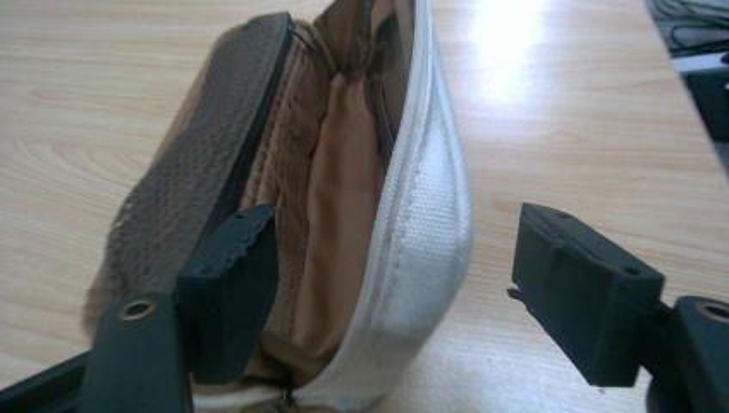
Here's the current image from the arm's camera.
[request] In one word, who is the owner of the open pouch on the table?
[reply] Unknown.
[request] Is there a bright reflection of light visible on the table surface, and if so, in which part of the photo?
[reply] Yes, near the top right.
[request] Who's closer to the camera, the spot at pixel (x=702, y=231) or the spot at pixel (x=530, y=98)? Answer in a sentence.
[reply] Between the spot at pixel (x=702, y=231) and the spot at pixel (x=530, y=98), the lens is nearest to the spot at pixel (x=702, y=231).
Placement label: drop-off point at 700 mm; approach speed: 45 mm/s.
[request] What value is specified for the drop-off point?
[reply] 700 mm.
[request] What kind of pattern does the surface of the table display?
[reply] A light wood grain.
